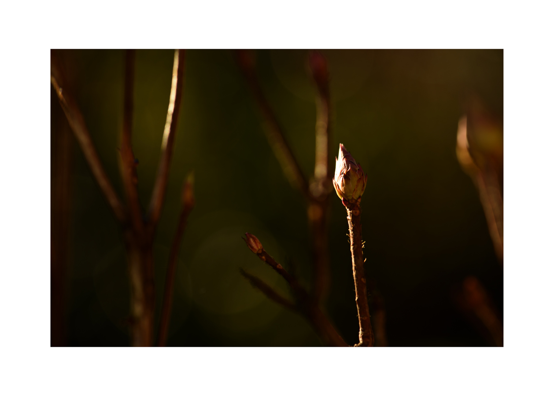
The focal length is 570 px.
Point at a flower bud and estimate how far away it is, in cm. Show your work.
Pixel: (348, 176)
Edge pixels: (342, 144), (353, 199)
Span in pixels = sqrt((353 - 342)^2 + (199 - 144)^2) = 56 px
Actual span: about 1.5 cm
Depth = focal length * actual span / span in pixels = 570 * 1.5 / 56 = 15.3 cm
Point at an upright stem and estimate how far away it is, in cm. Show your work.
Pixel: (359, 275)
Edge pixels: (351, 203), (366, 346)
Span in pixels = sqrt((366 - 351)^2 + (346 - 203)^2) = 144 px
Actual span: about 3.9 cm
Depth = focal length * actual span / span in pixels = 570 * 3.9 / 144 = 15.4 cm
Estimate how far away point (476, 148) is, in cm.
20.8
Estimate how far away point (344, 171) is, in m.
0.154
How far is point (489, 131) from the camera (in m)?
0.213
